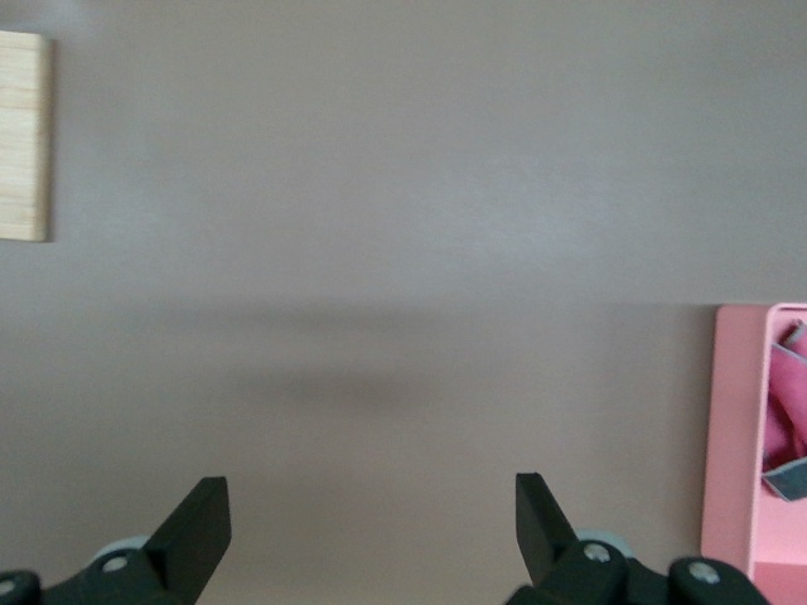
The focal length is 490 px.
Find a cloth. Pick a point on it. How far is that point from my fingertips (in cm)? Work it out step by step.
Where the fingertips would meet: at (374, 482), depth ~ 16.4 cm
Cloth: at (787, 424), depth ~ 53.3 cm
Forward = object depth - fingertip depth = 53.3 - 16.4 = 36.9 cm
Right of the fingertips ~ 43.1 cm
Down from the fingertips ~ 7.2 cm
Total distance = sqrt(forward**2 + right**2 + down**2) = sqrt(36.9**2 + 43.1**2 + 7.2**2) = 57.2 cm
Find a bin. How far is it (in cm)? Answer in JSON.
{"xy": [737, 429], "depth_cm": 49.7}
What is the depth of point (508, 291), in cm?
56.1
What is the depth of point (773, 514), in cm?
55.6
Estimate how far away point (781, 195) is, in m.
0.531
